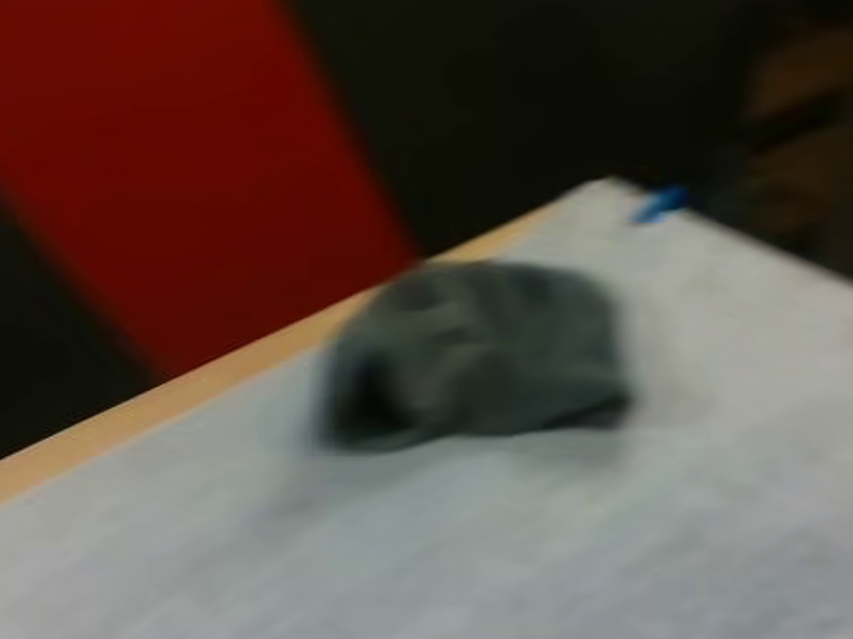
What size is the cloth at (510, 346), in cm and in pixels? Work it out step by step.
Actual span ≈ 17.5 cm
Edge pixels: (328, 366), (615, 335)
Span in the image = sqrt((615 - 328)^2 + (366 - 335)^2) = 289 px
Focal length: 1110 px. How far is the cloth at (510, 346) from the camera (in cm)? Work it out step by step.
Distance from the camera = focal length * actual span / span in the image = 1110 * 17.5 / 289 = 67.2 cm
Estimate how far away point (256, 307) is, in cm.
101.9
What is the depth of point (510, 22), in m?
0.994
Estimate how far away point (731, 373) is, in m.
0.659
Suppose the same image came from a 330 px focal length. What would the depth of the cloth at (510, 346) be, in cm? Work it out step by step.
Distance from the camera = focal length * actual span / span in the image = 330 * 17.5 / 289 = 20.0 cm
